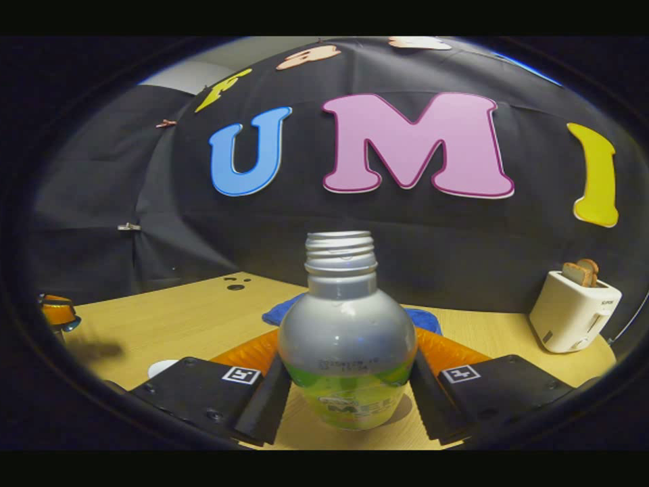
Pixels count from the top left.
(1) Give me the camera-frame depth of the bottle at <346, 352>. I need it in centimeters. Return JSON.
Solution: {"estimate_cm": 7.9}
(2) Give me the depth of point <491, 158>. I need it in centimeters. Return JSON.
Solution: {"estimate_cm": 31.2}
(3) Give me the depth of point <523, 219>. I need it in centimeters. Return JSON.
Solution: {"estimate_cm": 30.6}
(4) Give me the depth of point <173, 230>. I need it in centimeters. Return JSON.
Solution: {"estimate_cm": 73.3}
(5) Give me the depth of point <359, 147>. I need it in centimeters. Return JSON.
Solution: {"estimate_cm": 44.2}
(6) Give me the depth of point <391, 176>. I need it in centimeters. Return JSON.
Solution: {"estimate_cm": 42.8}
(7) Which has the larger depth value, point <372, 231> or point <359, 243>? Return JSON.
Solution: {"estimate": "point <372, 231>"}
